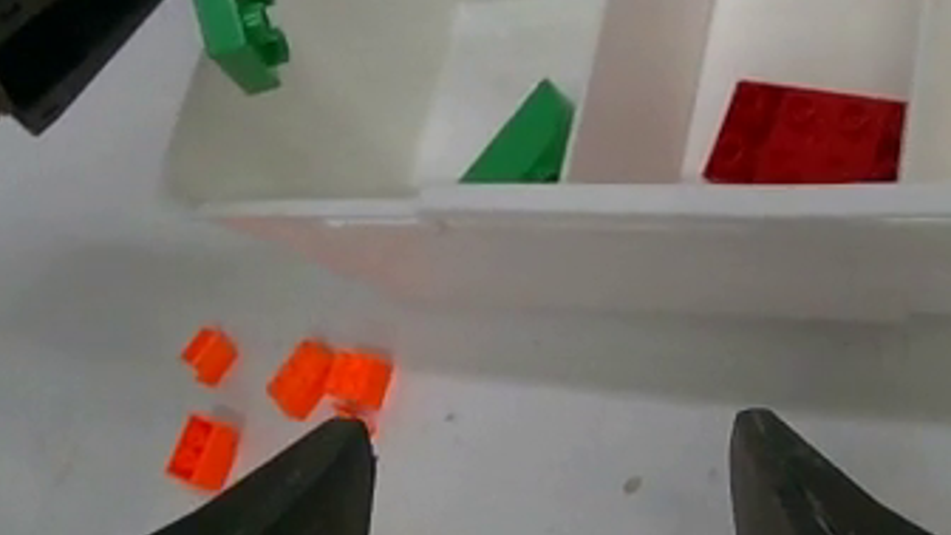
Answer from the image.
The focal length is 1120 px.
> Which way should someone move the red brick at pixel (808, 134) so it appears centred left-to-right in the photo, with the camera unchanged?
left
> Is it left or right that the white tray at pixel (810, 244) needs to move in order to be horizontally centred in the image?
left
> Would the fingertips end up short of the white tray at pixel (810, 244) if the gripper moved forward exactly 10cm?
No
